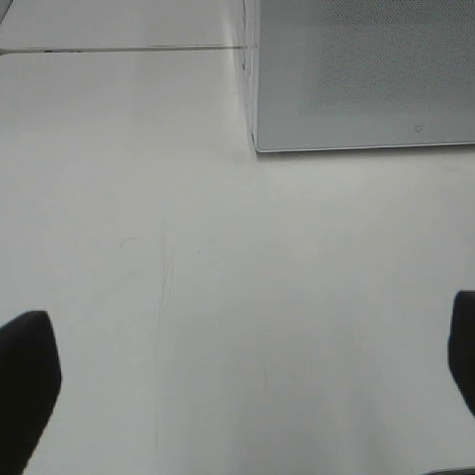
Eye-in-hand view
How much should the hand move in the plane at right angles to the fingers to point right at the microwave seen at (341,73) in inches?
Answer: right by 3.5, up by 1.3
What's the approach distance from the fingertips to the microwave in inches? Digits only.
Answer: 15.3
